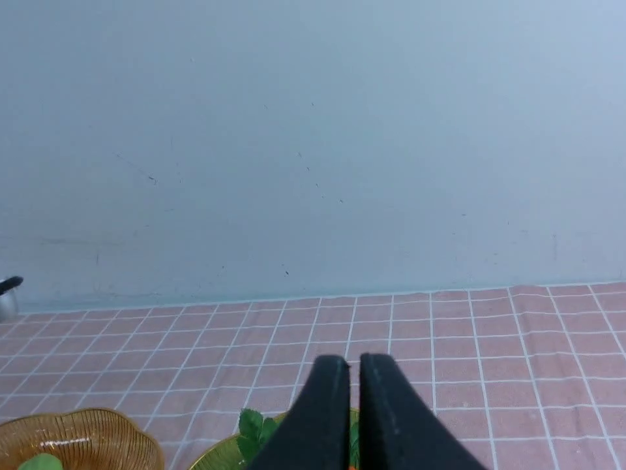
Q1. Depth to the wall at (321,131), please. No need to be exact.
A1. 683 millimetres

Q2. i need the depth for the surface at (184,446)
No need to be exact.
A2. 553 millimetres

Q3. Depth to the surface at (340,279), please. No need to be exact.
A3. 762 millimetres

Q4. So which is further, the surface at (256,222) or the surface at (411,91)?
A4. the surface at (256,222)

Q5. Estimate the camera's range to the surface at (400,356). No need to be exact.
A5. 630 millimetres

Q6. quick q: the surface at (140,446) under 200 millimetres from the cam? Return a boolean.
A6. false

Q7. Measure the straight-line distance from the surface at (400,356) to the wall at (321,131). No need to be exact.
A7. 269 millimetres

